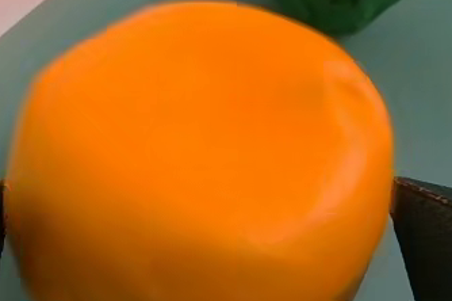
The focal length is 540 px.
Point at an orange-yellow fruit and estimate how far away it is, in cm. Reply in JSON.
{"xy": [199, 178], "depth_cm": 7.4}
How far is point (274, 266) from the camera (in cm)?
7.1
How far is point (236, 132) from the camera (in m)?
0.080
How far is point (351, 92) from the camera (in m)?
0.087
